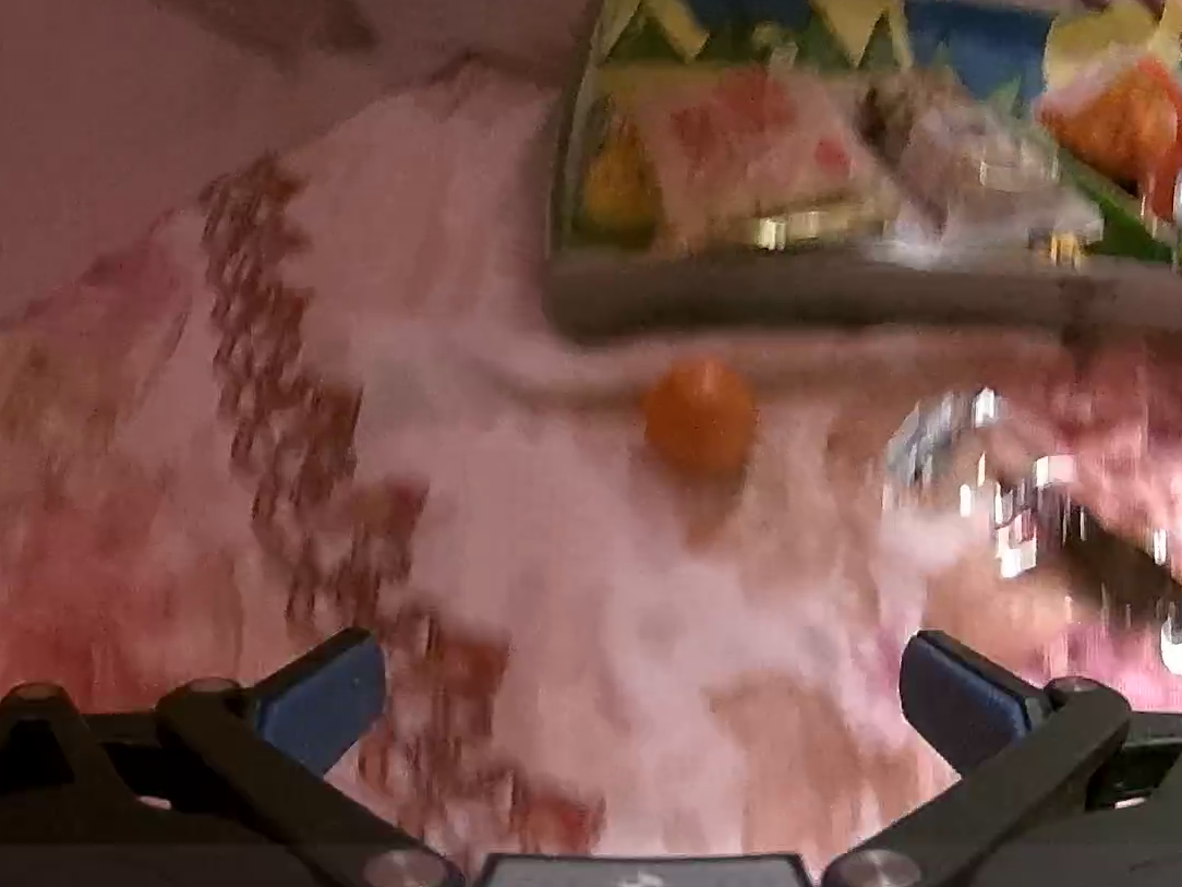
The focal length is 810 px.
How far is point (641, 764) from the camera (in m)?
0.187
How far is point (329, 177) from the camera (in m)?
0.323
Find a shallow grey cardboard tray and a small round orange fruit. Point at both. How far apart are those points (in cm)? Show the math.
Shallow grey cardboard tray: pixel (912, 306), depth: about 25.4 cm
Small round orange fruit: pixel (702, 411), depth: about 22.5 cm
Difference in the image plane: about 8.0 cm
Depth difference = 25.4 - 22.5 = 2.9 cm
Straight-line distance = sqrt(difference in the image plane^2 + depth difference^2) = sqrt(8.0^2 + 2.9^2) = 8.5 cm
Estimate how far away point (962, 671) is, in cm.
11.2
